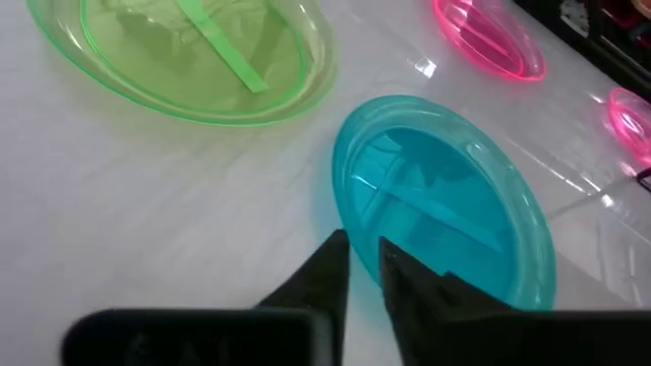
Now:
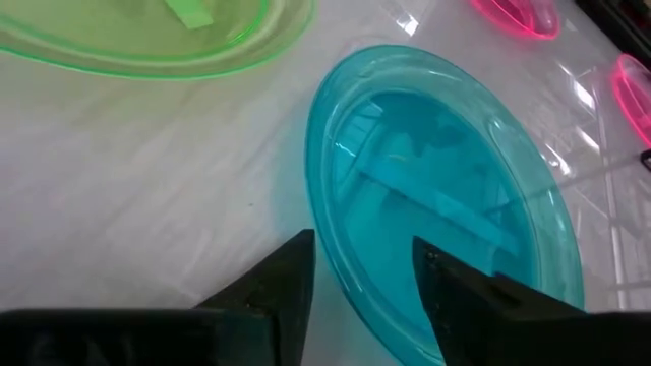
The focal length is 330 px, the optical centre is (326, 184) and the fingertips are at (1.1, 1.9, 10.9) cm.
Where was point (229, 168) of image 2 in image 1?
[277, 192]
